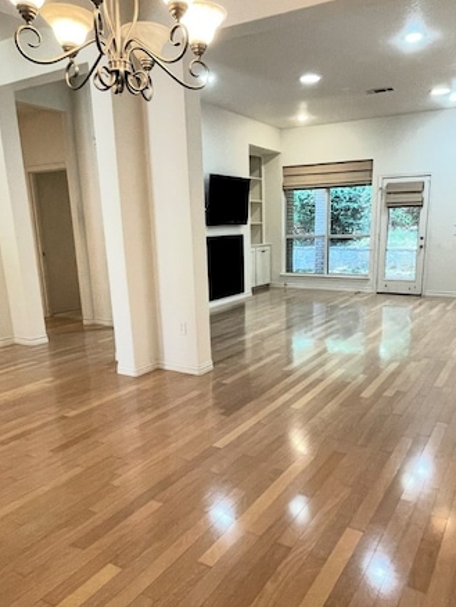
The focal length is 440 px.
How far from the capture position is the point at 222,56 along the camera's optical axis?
5.20 meters

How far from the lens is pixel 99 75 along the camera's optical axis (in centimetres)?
254

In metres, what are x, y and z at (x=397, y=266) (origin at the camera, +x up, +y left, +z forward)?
(0.62, -3.23, 8.41)

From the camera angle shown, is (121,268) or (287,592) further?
(121,268)

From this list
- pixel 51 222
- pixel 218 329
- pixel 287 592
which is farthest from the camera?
pixel 51 222

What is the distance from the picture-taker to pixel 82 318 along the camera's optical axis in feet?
22.4

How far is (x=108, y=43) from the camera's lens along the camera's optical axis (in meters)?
2.30

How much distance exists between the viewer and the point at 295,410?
3259mm

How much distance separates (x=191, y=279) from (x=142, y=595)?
276 centimetres

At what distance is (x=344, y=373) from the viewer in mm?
4055

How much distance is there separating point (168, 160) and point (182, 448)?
2.45 metres

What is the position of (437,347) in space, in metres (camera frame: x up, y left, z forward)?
(-0.53, -2.36, 4.87)

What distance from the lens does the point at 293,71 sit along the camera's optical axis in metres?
5.75

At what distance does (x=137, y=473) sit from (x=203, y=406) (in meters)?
1.00

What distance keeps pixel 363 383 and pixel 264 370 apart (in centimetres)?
95

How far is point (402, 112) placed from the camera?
7983 millimetres

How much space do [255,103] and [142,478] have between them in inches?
253

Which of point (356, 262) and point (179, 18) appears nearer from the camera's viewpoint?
point (179, 18)

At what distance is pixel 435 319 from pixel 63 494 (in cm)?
557

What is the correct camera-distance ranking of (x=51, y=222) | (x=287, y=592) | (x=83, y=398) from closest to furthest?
(x=287, y=592) → (x=83, y=398) → (x=51, y=222)

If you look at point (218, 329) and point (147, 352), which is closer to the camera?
point (147, 352)

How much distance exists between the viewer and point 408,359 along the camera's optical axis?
14.6ft

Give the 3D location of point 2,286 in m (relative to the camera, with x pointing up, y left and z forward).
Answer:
(0.15, 2.69, 5.51)
